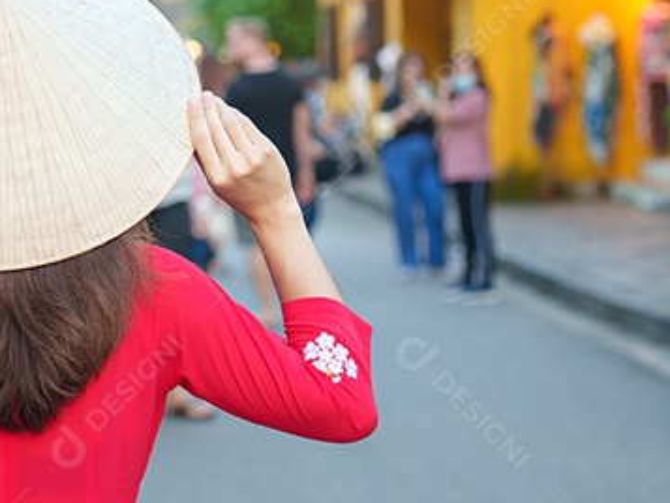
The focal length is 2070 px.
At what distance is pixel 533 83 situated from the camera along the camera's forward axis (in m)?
24.0

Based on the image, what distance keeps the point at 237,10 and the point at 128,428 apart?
45218 mm

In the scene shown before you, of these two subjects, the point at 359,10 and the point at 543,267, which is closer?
the point at 543,267

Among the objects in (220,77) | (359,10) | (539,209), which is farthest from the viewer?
(359,10)

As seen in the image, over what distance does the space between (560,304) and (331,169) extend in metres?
2.02

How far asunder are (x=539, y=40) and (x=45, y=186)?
71.7 feet

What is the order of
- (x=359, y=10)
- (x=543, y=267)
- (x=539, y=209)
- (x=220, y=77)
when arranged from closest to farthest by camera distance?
(x=220, y=77) → (x=543, y=267) → (x=539, y=209) → (x=359, y=10)

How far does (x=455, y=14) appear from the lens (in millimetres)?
28196

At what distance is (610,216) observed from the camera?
2103 cm

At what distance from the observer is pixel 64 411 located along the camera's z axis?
2367mm

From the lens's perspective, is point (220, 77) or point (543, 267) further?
point (543, 267)

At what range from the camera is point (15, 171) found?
2.20 metres

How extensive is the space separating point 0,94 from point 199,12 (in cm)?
4978

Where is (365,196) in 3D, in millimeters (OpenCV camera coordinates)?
(393, -727, 27165)

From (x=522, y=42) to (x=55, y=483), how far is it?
2305 centimetres

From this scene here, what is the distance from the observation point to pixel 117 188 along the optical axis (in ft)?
7.30

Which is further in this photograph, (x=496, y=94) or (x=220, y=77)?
(x=496, y=94)

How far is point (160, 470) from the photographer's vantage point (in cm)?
828

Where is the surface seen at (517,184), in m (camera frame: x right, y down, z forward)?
(2.09, -0.77, 23.81)

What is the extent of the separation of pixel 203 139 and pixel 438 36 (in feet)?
96.0

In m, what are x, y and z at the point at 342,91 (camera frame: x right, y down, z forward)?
(0.14, -3.04, 39.20)

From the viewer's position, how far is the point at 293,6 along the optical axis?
47212mm

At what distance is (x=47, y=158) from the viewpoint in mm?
2208
